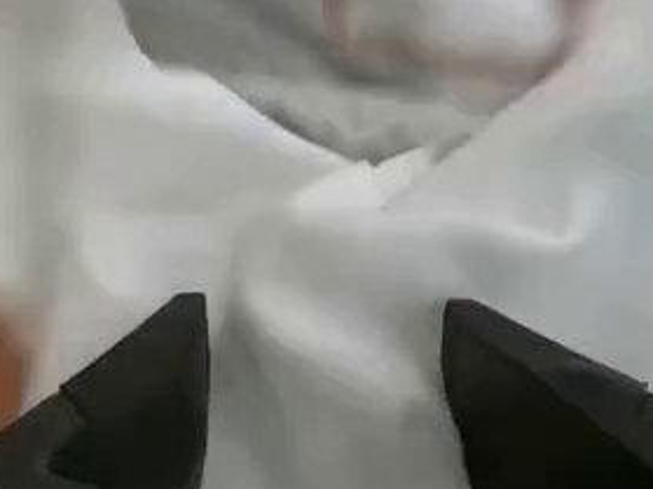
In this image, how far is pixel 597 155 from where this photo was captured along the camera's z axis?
0.412 feet

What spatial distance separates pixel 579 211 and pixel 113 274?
3.01 inches

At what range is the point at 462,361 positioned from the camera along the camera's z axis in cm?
9.9

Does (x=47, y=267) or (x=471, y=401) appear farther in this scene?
(x=47, y=267)

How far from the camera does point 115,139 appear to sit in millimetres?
137

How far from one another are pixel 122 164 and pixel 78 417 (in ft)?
0.25

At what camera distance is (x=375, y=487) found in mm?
109

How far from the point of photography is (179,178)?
0.451 ft

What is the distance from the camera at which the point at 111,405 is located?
0.07 meters

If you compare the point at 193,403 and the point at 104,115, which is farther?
the point at 104,115

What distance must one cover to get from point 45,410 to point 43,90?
91 mm

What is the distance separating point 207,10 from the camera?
16.3 centimetres

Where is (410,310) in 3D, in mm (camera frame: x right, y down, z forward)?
(12, 10, 116)

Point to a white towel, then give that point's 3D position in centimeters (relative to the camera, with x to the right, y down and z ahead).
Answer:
(321,324), at (-0.1, 1.2, 11.5)

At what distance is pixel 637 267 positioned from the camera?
0.397ft

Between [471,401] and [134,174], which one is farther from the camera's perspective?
[134,174]

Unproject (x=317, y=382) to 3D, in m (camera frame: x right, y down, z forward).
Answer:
(-0.002, 0.020, 0.110)
